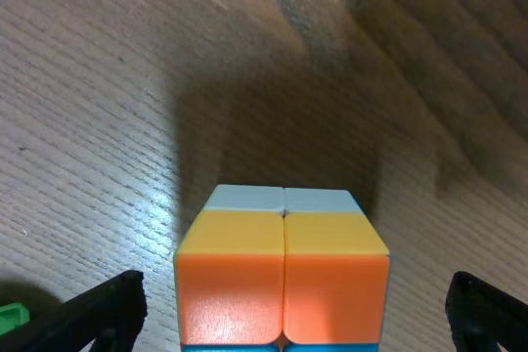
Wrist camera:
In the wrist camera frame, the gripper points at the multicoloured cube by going up.
